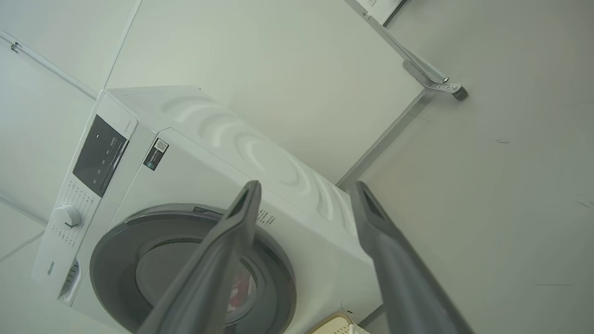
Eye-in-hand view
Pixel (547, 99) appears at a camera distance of 582 millimetres.
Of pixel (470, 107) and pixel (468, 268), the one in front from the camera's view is pixel (468, 268).
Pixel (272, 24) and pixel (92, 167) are 753 millimetres apart.
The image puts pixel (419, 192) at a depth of 784 millimetres.
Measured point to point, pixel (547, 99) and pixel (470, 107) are 239 millimetres apart.
